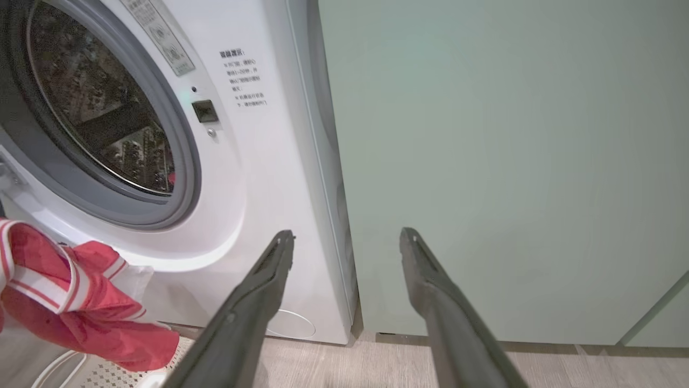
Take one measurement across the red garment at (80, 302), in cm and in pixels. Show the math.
Real span ≈ 12.4 cm
Edges: (65, 347), (102, 244)
Apparent span = √((102 − 65)² + (347 − 244)²) = 109 px
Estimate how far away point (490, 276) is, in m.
0.338
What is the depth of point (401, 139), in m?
0.245
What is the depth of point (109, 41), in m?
0.236
